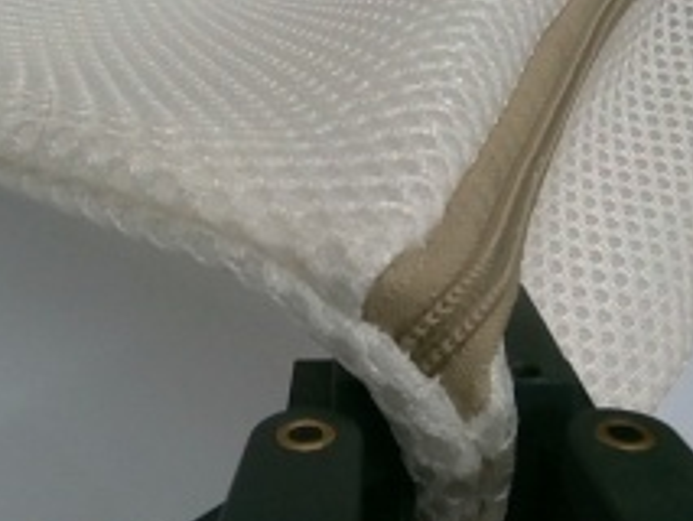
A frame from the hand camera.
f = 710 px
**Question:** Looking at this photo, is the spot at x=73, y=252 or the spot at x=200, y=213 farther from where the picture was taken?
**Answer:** the spot at x=73, y=252

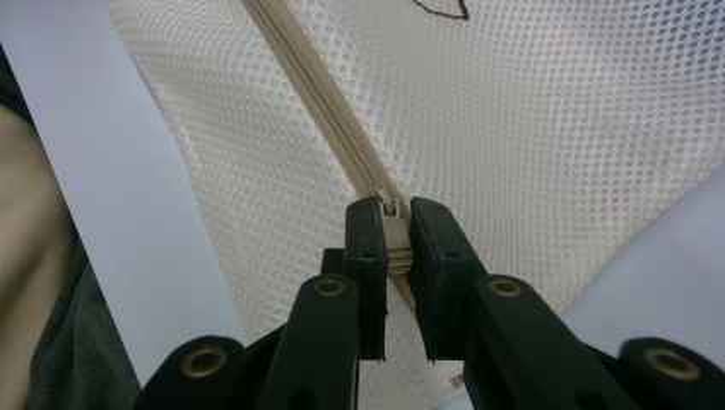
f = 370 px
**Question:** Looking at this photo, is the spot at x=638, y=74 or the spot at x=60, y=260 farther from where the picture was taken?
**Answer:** the spot at x=60, y=260

